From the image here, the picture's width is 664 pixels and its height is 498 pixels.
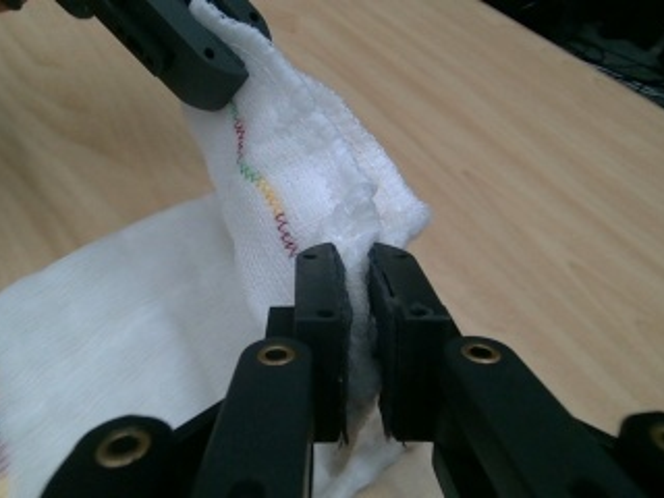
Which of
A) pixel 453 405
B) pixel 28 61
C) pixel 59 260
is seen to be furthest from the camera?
pixel 28 61

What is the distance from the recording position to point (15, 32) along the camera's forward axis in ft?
0.963

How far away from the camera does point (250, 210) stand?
0.123 m

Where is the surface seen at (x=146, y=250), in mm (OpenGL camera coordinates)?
(-86, 0, -205)

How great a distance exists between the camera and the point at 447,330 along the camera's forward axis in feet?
0.232

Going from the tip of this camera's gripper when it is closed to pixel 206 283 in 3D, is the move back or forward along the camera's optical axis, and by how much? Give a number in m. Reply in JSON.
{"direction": "forward", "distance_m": 0.086}

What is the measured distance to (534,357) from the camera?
0.199 m

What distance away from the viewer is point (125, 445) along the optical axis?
53 millimetres

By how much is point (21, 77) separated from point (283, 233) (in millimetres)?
257

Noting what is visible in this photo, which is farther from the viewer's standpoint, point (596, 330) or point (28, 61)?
point (28, 61)

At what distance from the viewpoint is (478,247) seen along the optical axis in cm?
23.2

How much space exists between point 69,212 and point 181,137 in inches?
2.90

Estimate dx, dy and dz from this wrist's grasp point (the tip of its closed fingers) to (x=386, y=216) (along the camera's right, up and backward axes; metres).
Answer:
(0.009, 0.015, -0.002)

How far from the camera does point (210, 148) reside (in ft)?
0.459

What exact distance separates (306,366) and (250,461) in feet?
0.054

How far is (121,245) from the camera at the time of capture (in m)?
0.204

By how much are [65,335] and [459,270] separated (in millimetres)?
176

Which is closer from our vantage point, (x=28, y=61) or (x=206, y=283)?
(x=206, y=283)

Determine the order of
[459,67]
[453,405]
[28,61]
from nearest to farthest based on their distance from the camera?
[453,405]
[28,61]
[459,67]

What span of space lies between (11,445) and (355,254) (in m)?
0.143

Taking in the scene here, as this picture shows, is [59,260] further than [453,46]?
No

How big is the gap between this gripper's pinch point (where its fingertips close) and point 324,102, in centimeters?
5.6

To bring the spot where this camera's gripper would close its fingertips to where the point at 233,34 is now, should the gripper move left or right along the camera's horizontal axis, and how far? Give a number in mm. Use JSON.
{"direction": "left", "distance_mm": 30}

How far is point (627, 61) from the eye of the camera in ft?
5.737

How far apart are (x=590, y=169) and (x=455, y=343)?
26.3cm

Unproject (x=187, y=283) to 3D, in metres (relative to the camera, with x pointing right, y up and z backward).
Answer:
(-0.064, -0.015, -0.198)

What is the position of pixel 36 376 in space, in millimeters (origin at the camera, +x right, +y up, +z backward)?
(-112, -48, -165)
